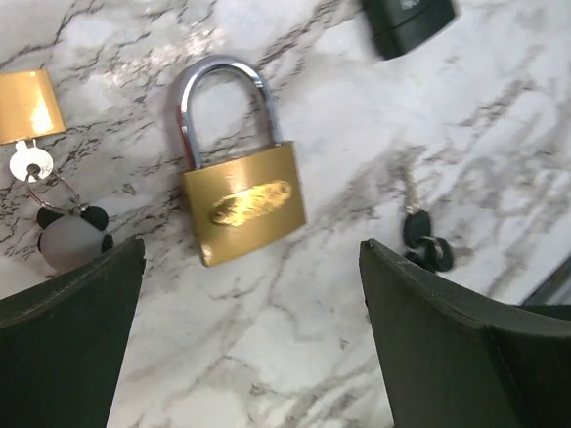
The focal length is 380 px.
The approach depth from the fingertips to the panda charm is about 0.7cm.
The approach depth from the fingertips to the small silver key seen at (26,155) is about 3.3cm.
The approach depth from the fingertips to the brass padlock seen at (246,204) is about 4.4cm.
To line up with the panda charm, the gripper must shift left.
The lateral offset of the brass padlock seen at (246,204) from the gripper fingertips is 0.4cm to the left.
